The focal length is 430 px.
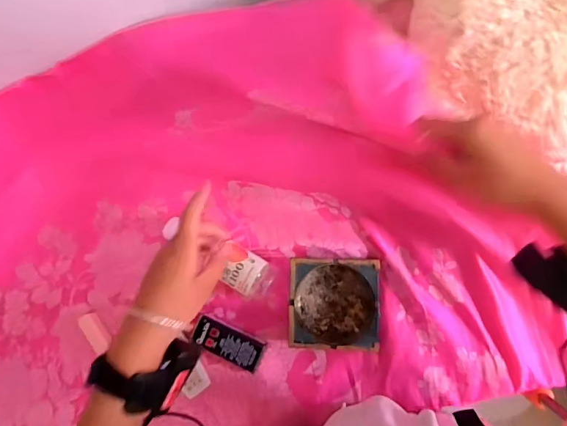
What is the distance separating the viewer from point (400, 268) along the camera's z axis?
662 millimetres

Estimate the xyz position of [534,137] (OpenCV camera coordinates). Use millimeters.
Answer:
(274, -82, 461)

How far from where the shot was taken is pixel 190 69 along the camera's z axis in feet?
2.290

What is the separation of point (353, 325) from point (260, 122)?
35.8 centimetres

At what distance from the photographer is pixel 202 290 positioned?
407 millimetres

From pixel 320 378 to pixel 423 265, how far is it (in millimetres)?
244

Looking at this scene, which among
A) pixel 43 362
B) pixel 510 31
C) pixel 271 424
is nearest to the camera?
pixel 510 31

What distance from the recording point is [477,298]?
2.083 ft

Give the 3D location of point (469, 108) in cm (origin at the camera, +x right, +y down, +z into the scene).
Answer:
(20.3, -11.4, 46.4)

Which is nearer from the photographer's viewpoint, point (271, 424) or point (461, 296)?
point (461, 296)

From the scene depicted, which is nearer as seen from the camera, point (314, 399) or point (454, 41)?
point (454, 41)

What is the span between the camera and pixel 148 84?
28.32 inches

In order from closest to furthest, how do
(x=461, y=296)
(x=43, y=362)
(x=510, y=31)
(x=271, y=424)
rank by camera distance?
(x=510, y=31), (x=461, y=296), (x=271, y=424), (x=43, y=362)

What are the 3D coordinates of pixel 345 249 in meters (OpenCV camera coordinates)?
(0.100, 0.060, 0.693)

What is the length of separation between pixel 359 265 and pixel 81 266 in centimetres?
49.9

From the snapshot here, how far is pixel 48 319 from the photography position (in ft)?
2.556

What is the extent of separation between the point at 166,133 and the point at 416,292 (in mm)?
489

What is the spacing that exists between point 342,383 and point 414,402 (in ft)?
0.373

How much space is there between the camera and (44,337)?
78.1 cm

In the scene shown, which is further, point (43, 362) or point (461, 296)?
point (43, 362)

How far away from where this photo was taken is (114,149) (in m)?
0.759

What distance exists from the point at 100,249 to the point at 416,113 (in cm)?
56.2

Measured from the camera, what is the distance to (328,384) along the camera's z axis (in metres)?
0.680
